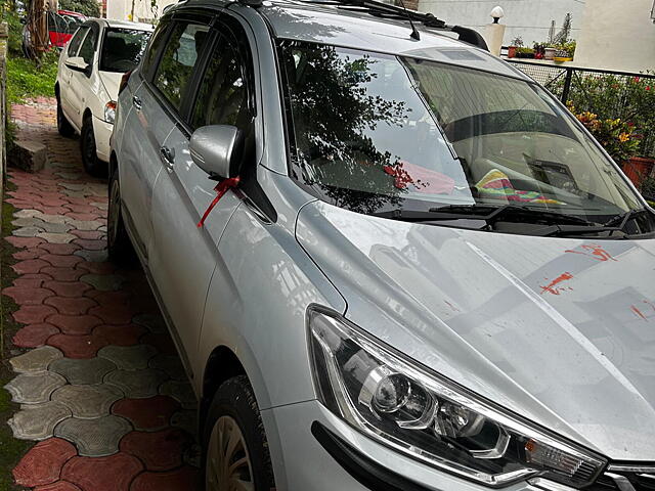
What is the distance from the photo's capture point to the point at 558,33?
20.8 m

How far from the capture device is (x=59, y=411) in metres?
3.03

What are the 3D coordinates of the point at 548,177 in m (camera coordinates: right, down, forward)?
(0.91, -0.28, 2.81)

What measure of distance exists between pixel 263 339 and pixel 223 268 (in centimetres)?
44

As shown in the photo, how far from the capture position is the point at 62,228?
5465mm

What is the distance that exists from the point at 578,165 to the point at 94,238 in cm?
377

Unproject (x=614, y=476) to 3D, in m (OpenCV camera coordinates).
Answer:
(0.61, 0.49, 1.44)

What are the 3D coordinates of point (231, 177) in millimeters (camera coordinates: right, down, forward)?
(-335, -238, 2396)

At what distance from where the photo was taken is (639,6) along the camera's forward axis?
11.1m

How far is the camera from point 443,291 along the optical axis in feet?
6.12

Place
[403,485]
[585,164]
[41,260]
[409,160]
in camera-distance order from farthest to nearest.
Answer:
[41,260], [585,164], [409,160], [403,485]

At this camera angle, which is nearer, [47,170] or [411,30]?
[411,30]

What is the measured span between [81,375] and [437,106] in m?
2.12

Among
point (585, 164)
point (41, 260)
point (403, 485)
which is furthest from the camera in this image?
point (41, 260)

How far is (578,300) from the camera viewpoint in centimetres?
196

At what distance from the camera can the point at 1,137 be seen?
5.27m

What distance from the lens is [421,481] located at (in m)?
1.47

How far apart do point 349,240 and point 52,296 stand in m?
2.80

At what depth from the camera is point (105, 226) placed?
572cm

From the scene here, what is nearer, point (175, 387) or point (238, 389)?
point (238, 389)

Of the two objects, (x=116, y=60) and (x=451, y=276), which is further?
(x=116, y=60)

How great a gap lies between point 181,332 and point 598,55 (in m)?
11.1

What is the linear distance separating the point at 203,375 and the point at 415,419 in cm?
100
